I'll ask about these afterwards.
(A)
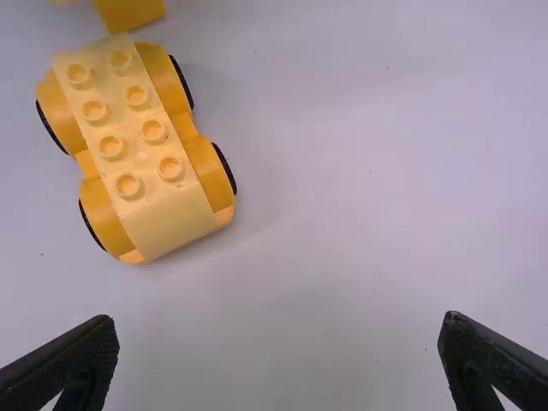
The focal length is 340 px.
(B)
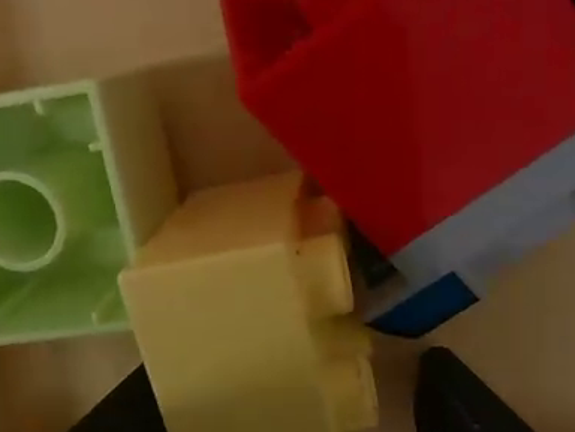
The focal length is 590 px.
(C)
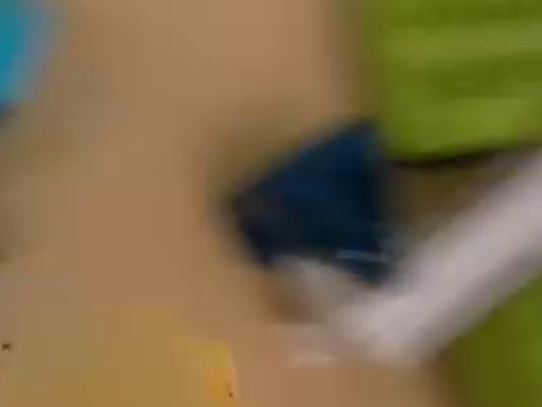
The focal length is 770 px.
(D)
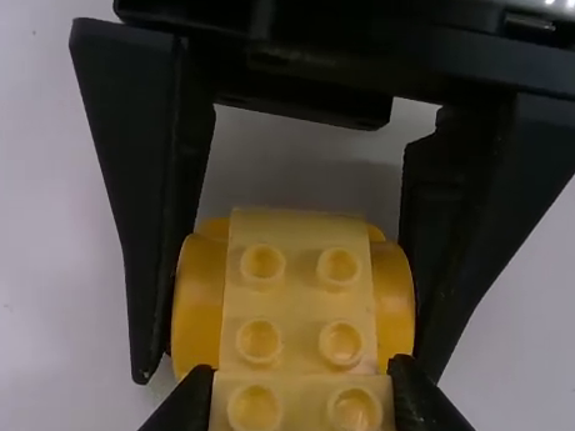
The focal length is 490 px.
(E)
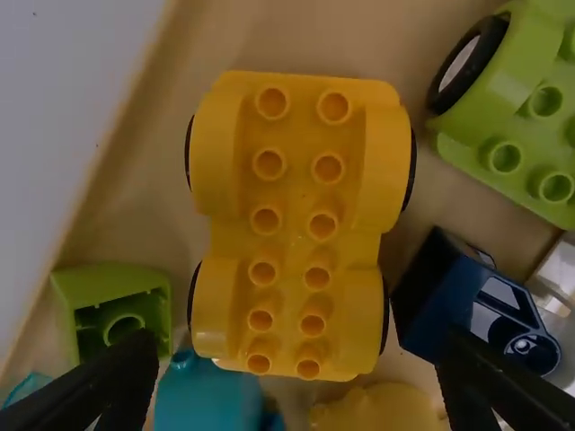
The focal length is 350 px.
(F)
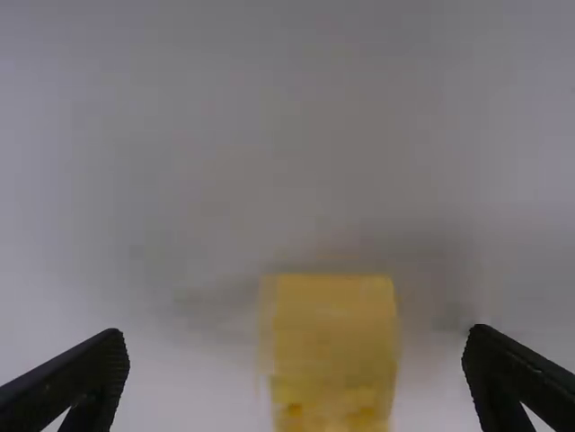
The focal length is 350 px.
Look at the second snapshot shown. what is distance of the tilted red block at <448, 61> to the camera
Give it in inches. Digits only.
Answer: 2.3
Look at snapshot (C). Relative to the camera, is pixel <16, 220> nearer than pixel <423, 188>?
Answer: Yes.
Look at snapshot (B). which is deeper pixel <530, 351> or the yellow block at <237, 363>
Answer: pixel <530, 351>
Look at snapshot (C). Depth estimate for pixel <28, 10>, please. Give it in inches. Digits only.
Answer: 6.6
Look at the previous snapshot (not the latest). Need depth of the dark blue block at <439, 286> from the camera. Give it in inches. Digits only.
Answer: 3.9
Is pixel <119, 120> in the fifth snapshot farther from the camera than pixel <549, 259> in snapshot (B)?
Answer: Yes.
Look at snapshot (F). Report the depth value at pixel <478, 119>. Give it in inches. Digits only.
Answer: 2.9
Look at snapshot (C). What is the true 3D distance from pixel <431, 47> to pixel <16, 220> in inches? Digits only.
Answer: 4.6
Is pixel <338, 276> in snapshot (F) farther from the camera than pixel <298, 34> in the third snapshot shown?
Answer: No.
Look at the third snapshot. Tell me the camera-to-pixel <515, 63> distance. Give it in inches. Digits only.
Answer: 8.7
